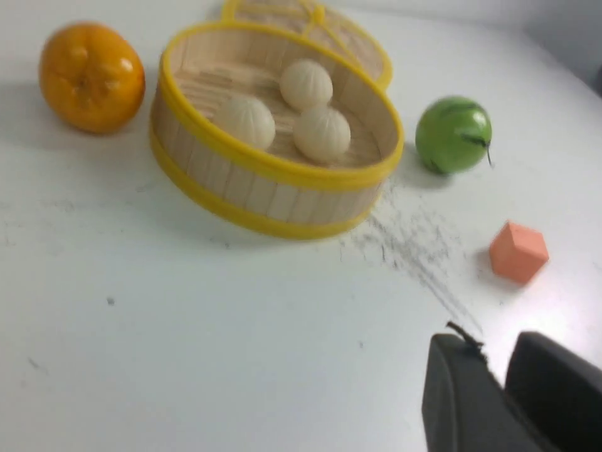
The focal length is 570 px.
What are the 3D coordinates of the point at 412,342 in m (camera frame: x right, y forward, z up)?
(0.085, 0.435, -0.089)

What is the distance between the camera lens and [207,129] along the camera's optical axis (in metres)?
0.42

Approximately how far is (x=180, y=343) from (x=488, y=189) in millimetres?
414

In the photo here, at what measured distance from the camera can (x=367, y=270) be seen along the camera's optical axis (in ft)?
1.55

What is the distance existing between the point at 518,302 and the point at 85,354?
37.0cm

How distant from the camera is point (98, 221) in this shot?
409 millimetres

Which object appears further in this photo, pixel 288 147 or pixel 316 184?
pixel 288 147

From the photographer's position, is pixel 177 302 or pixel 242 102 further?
pixel 242 102

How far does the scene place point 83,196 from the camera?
421 millimetres

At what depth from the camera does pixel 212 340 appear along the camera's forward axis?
37.2cm

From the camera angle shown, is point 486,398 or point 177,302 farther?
point 177,302

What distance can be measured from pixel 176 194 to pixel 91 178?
0.07 meters

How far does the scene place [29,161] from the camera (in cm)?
42.7

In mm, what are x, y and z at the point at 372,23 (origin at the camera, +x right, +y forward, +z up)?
(107, 865, 304)

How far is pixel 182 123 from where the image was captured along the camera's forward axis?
435 millimetres

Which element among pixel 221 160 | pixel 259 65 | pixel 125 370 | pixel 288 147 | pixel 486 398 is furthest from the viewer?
pixel 259 65

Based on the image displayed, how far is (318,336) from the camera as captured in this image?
40.6cm

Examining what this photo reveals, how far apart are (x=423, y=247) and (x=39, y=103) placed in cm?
36.0

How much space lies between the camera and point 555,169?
0.73 metres

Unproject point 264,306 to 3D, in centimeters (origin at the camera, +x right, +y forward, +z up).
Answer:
(-2.6, 40.7, -5.8)

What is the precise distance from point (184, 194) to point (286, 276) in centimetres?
11.0

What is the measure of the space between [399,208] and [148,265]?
0.857 feet

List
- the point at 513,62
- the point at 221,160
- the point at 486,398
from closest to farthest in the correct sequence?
the point at 486,398 < the point at 221,160 < the point at 513,62
